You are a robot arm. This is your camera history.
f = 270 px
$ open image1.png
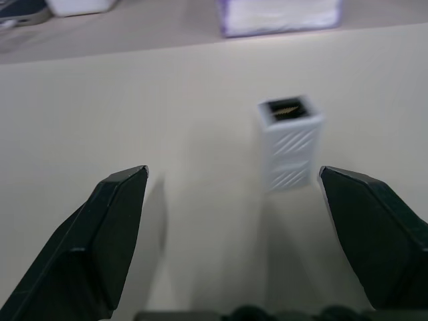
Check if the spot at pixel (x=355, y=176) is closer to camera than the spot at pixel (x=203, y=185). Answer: Yep
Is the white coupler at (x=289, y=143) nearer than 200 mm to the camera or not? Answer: Yep
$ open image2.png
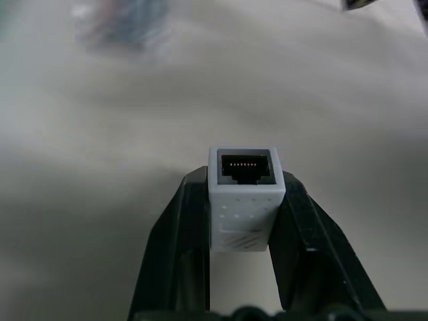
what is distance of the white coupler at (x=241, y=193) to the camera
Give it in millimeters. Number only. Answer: 69
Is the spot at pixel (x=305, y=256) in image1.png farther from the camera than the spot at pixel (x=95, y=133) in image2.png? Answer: Nope
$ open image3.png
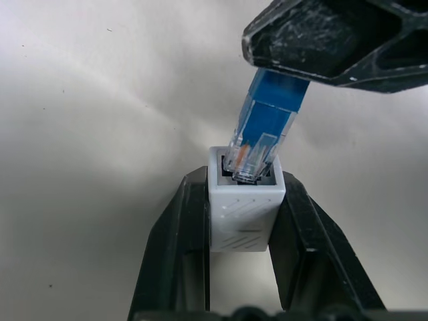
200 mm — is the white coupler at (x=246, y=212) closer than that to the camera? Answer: Yep
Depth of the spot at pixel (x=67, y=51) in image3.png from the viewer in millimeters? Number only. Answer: 107
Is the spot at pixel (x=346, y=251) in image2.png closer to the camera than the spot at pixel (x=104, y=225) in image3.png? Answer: Yep
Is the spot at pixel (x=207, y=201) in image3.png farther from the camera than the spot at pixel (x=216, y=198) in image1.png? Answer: Nope
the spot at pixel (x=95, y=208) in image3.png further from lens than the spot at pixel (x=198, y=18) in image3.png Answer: Nope
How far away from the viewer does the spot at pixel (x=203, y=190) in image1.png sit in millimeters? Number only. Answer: 116
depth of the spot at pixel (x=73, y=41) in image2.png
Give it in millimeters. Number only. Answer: 148
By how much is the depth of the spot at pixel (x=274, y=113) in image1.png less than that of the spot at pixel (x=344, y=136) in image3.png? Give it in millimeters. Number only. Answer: 33
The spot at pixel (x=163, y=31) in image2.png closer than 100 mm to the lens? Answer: Nope
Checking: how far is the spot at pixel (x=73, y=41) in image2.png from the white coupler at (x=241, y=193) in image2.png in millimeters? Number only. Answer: 140
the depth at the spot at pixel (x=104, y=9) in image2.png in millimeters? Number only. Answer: 164
